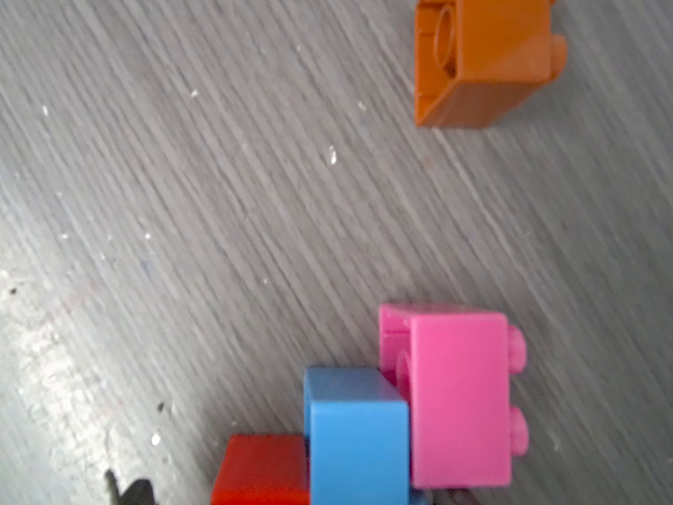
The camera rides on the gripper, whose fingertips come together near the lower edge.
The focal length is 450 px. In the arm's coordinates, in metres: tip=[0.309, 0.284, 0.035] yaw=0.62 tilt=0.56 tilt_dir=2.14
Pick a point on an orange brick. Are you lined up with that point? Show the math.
Orange brick: pixel (492, 16)
Where the gripper would land: (316, 499)
Offset right in the image ≈ 0.035 m
Offset up in the image ≈ 0.095 m
Image right, in the arm's axes = (cos(yaw), sin(yaw)) = (cos(0.62), sin(0.62)) = (0.814, 0.581)
Image up, in the arm's axes = (-sin(yaw), cos(yaw)) = (-0.581, 0.814)
Move = offset right · image right + offset up · image up = 0.035 · (0.814, 0.581) + 0.095 · (-0.581, 0.814) = (-0.027, 0.098) m
New position = tip + move = (0.309, 0.284) + (-0.027, 0.098) = (0.282, 0.382) m
Length of the move = √((-0.027)² + 0.098²) = 0.102 m
Lined up (within 0.02 m)? 0.102 ≥ 0.02, so no
